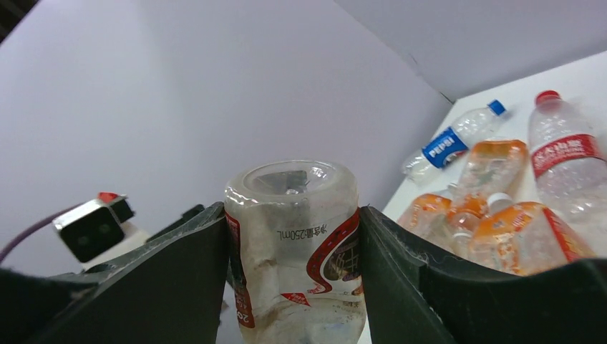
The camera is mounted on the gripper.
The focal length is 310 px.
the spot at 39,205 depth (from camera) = 66.2 centimetres.
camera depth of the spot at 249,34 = 75.9 centimetres.
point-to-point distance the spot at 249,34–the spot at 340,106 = 28.8 centimetres.
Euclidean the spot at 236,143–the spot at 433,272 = 71.5 centimetres.
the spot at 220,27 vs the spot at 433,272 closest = The spot at 433,272.
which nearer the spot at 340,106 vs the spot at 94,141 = The spot at 94,141.
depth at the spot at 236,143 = 75.3 centimetres.
